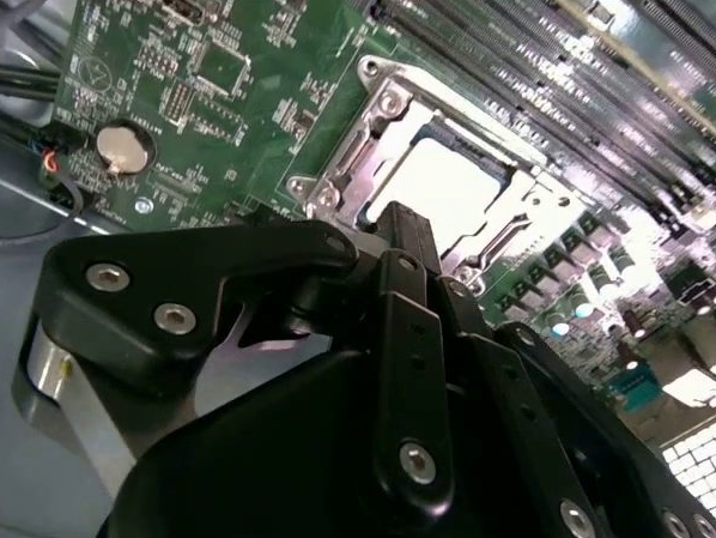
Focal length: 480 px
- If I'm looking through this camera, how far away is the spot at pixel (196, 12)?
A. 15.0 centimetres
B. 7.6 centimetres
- A
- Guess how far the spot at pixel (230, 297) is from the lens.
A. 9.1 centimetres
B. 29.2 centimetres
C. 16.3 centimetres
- A
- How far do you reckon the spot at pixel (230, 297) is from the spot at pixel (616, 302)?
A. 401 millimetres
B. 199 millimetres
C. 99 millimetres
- B
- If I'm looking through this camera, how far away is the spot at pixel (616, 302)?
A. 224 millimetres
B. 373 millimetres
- A
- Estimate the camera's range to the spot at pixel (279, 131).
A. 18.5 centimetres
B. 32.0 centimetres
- A
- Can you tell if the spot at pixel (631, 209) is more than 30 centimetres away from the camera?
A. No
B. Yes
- A
